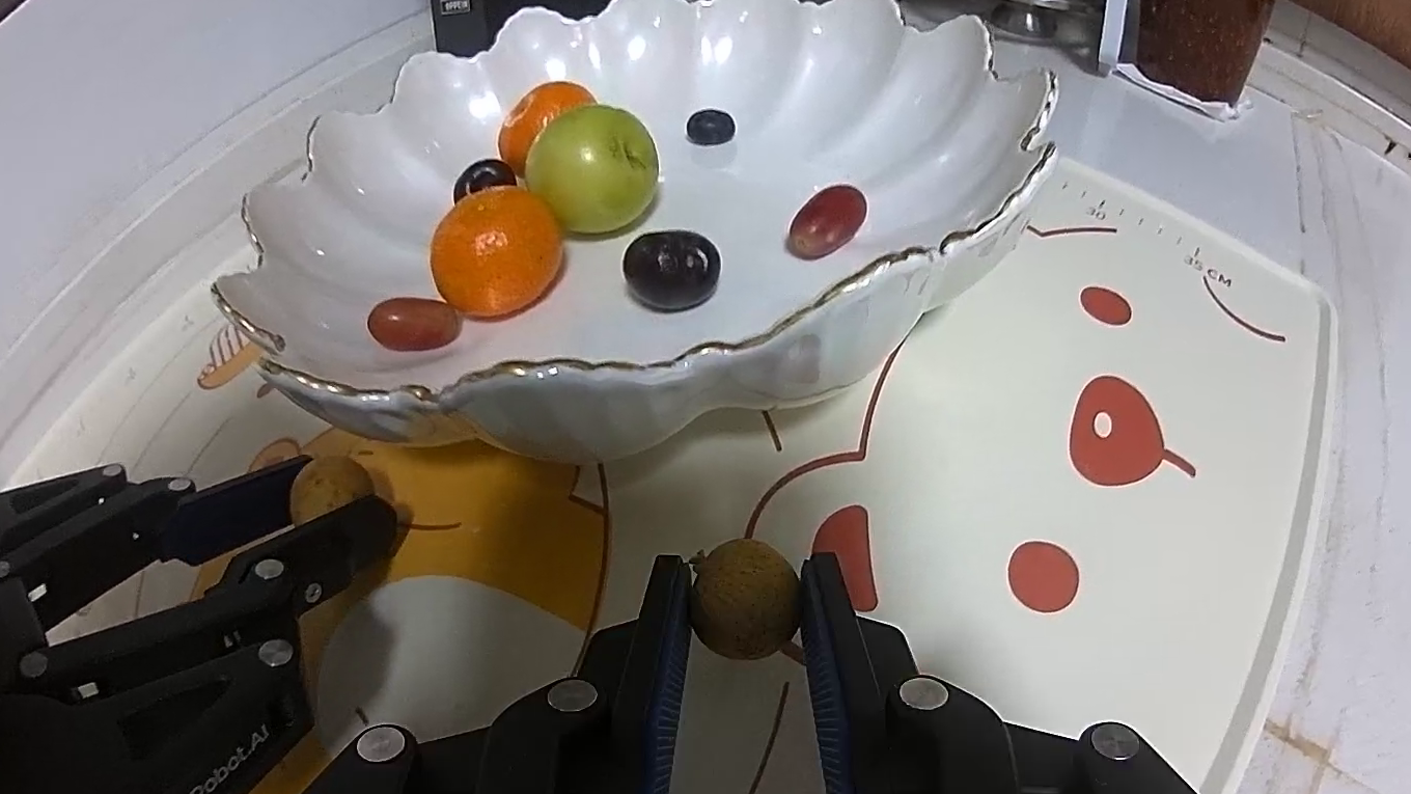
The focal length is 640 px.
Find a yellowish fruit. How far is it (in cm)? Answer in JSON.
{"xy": [743, 601], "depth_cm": 10.7}
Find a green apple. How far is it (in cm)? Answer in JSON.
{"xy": [592, 161], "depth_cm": 20.4}
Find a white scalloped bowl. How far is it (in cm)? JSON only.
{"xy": [835, 90], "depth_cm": 26.5}
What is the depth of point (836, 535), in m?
0.157
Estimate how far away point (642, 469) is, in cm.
17.5
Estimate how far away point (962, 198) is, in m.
0.193
